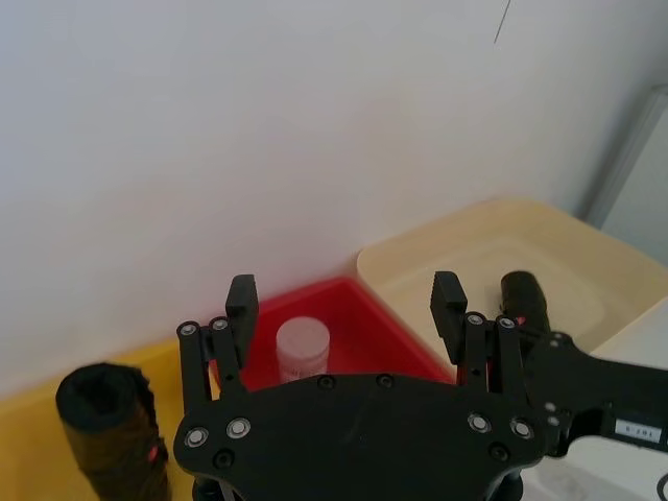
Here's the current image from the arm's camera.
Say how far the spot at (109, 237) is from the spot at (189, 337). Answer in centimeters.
Approx. 20.9 cm
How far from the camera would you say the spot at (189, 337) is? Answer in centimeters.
Approx. 14.8 cm
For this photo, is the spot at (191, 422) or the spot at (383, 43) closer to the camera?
The spot at (191, 422)
